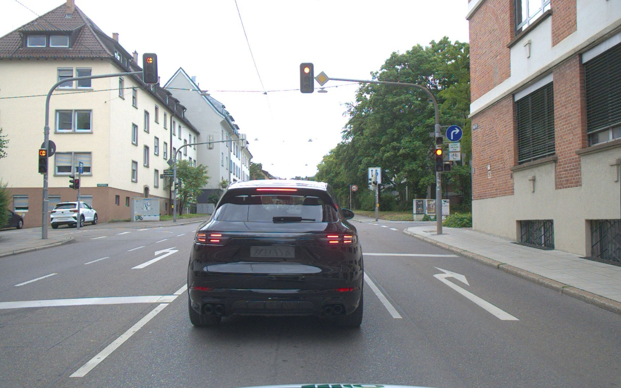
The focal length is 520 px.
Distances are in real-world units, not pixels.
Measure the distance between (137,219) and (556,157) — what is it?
30929 mm

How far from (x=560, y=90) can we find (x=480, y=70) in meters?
6.16

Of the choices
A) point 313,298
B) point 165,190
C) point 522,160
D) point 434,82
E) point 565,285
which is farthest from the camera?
point 165,190

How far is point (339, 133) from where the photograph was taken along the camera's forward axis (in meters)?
63.5

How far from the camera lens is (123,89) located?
40.1 metres

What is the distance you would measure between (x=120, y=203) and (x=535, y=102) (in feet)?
105

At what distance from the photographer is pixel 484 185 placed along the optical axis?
18878mm

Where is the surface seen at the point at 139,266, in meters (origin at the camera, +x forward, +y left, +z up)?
(11.36, 3.82, -1.57)

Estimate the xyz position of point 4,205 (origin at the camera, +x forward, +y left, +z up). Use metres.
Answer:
(17.83, 10.62, -0.47)

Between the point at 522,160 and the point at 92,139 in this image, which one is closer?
the point at 522,160

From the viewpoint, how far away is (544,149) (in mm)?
14540

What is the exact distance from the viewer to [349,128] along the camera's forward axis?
207 ft

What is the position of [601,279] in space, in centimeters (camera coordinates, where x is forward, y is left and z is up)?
(892, -488, -145)

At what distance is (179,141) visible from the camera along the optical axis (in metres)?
58.1

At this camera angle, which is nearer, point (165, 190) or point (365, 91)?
point (365, 91)

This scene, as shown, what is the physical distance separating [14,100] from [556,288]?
38.7 meters

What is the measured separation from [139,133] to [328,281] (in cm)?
4167

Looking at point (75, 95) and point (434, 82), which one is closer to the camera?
point (75, 95)

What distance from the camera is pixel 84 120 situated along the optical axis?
4036 centimetres

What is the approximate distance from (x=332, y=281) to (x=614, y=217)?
8.36m

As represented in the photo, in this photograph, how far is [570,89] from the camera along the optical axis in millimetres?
12844

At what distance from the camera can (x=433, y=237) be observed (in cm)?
1792

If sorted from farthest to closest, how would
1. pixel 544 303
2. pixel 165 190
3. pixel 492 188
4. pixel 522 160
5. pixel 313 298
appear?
pixel 165 190 → pixel 492 188 → pixel 522 160 → pixel 544 303 → pixel 313 298
